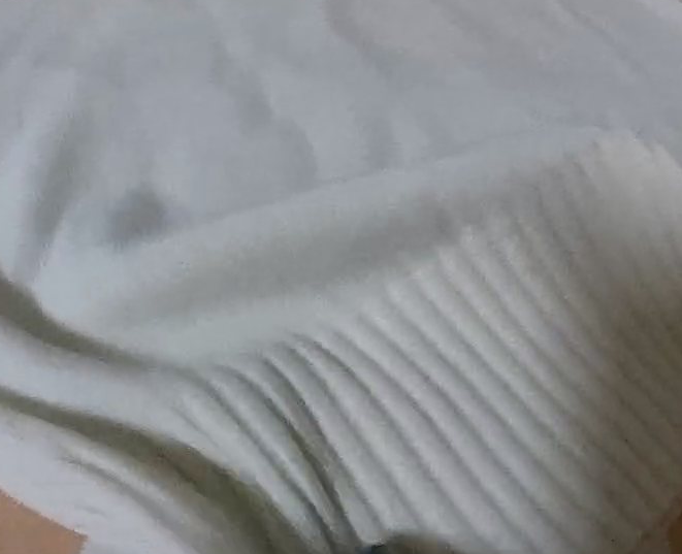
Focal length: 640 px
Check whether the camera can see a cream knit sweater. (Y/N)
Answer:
Y
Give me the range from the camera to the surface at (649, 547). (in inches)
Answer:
4.8 inches
